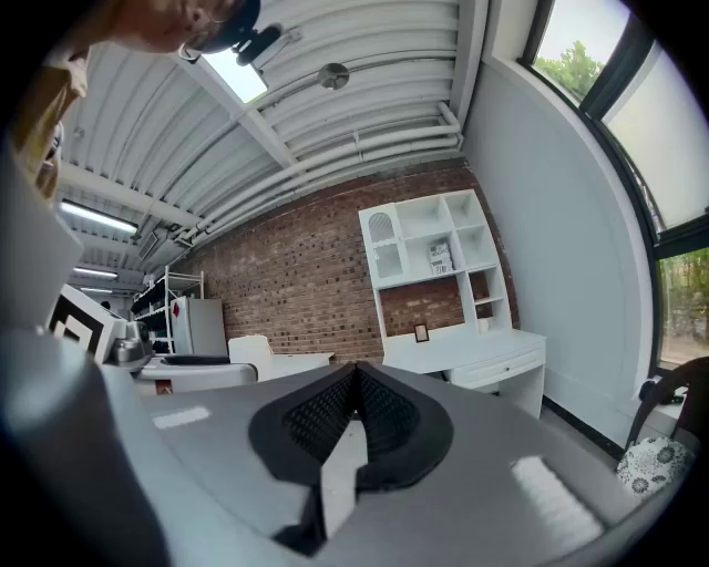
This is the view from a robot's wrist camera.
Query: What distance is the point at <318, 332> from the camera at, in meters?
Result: It's roughly 1.585 meters from the lens.
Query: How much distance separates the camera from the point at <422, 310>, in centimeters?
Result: That's 138.7 centimeters.
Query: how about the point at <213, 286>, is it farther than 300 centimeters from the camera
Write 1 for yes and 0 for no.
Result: 0
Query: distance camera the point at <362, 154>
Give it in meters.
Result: 1.381 meters.
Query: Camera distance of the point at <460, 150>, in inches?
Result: The camera is 55.4 inches from the point at <460, 150>.
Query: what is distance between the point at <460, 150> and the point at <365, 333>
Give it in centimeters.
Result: Somewhere around 222.2 centimeters.
